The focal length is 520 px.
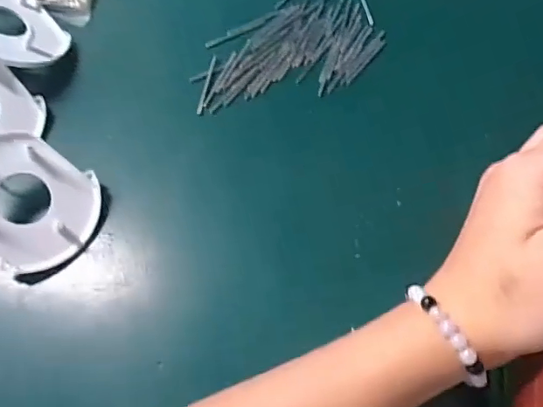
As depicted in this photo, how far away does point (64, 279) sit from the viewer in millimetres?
446

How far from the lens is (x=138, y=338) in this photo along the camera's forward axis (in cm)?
51.2

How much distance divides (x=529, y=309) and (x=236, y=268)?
1.457 feet

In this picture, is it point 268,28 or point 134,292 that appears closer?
point 268,28

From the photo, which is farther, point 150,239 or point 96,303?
point 150,239

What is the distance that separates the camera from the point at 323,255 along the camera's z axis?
0.624 meters

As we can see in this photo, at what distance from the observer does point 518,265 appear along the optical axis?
175 millimetres

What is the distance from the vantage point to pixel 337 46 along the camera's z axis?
12.78 inches

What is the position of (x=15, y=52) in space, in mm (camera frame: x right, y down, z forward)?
(-147, -87, 295)

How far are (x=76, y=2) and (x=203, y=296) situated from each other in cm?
33.8

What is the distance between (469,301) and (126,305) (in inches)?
15.32

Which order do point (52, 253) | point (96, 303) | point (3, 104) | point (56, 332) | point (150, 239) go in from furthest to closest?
point (150, 239), point (96, 303), point (56, 332), point (3, 104), point (52, 253)

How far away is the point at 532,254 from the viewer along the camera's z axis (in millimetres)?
172

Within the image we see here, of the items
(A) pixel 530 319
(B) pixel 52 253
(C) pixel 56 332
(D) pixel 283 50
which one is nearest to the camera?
(A) pixel 530 319

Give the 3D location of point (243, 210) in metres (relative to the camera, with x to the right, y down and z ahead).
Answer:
(-0.033, 0.008, 0.599)

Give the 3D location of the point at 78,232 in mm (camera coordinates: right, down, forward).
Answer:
(-101, 15, 269)

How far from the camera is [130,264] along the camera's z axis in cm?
51.6

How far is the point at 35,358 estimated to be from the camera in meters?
0.400

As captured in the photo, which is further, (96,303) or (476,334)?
(96,303)

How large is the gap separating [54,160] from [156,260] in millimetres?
286

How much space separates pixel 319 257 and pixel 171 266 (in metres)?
0.180

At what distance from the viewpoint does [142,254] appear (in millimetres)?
528

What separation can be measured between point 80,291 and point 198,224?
155 mm
